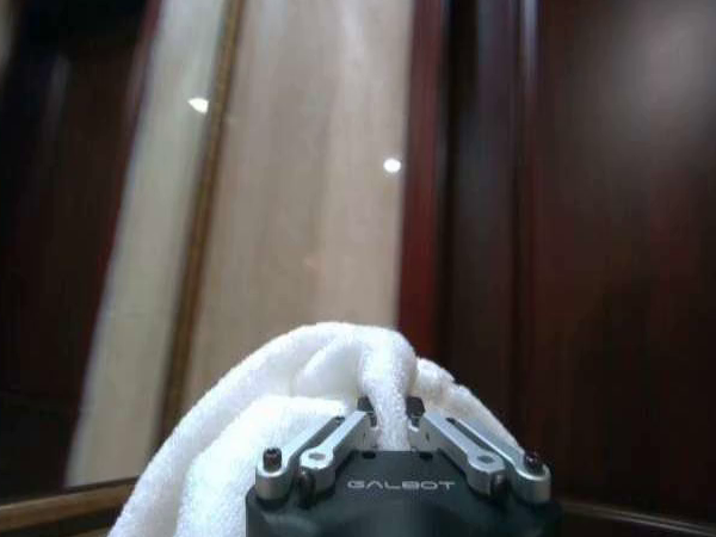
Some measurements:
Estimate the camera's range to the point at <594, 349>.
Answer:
About 651 mm.
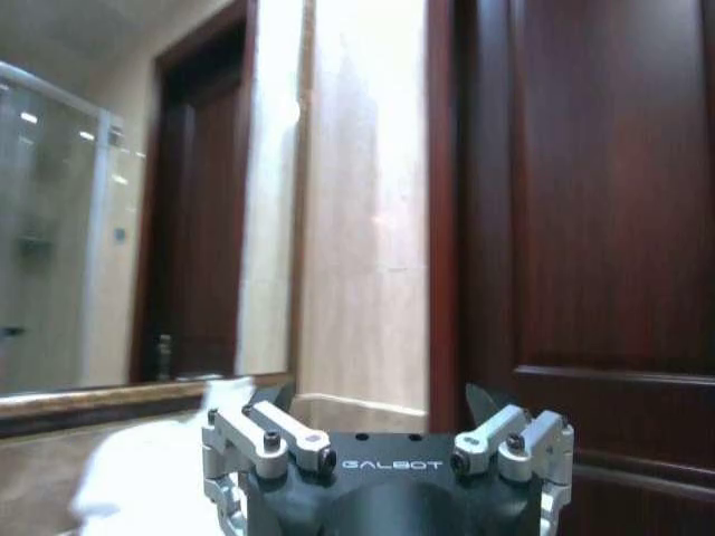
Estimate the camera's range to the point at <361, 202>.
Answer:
About 1107 mm.
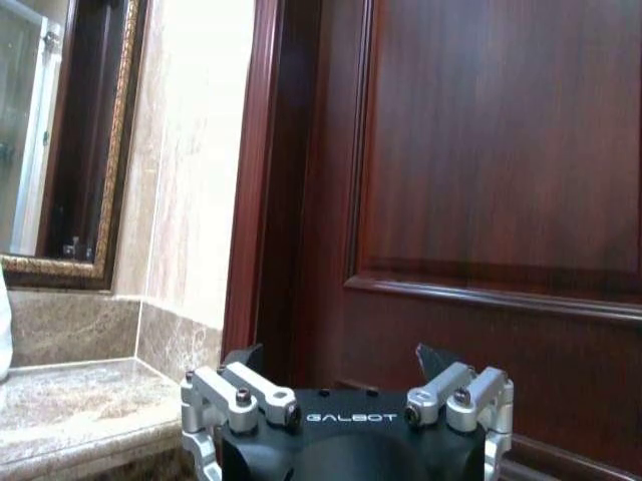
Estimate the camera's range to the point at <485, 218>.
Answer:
About 457 mm.
